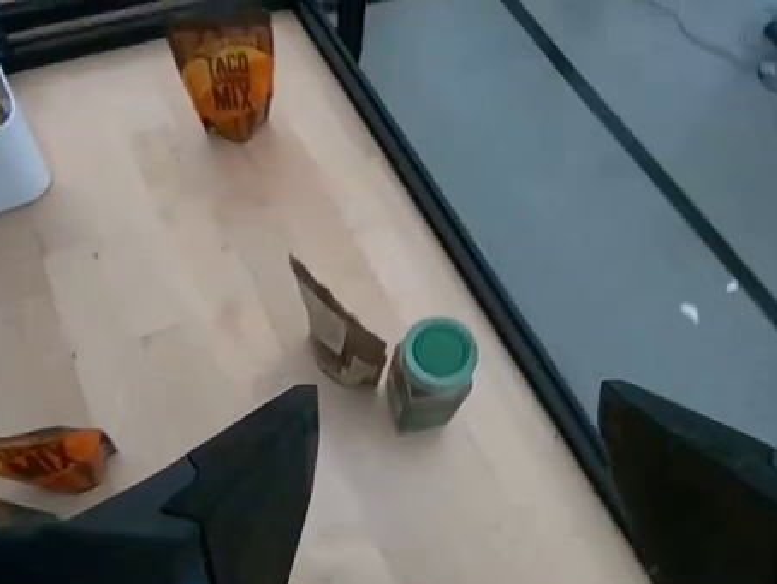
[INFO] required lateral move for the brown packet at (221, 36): left
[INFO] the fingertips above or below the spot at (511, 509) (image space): above
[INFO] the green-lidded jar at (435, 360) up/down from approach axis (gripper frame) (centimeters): 9 down
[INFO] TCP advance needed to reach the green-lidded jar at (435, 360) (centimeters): 20
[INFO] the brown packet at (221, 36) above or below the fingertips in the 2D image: above
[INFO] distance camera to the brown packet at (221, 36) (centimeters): 42
